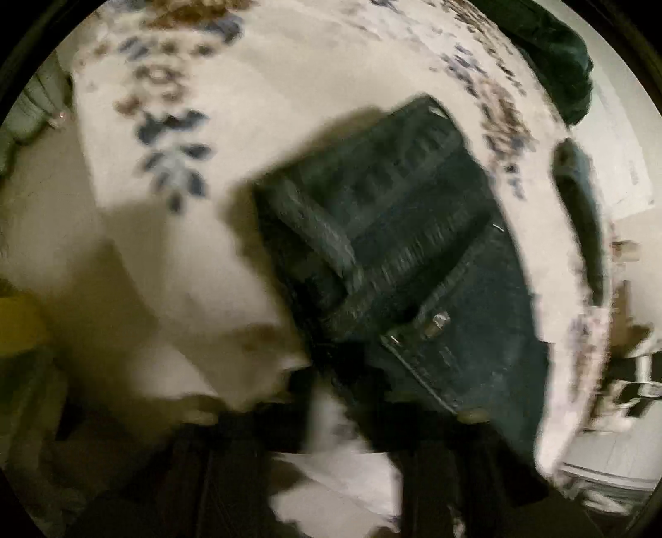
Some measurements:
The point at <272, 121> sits 12.0 cm from the camera.
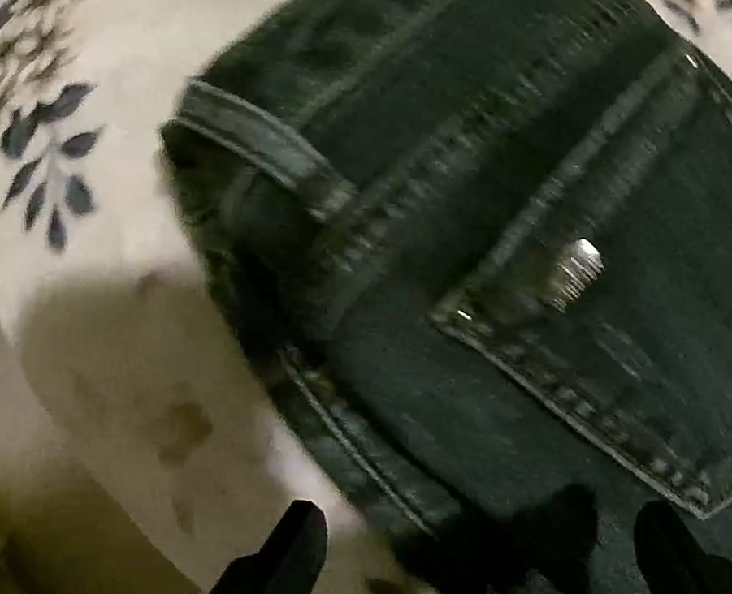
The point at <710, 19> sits 18.9 cm from the camera.
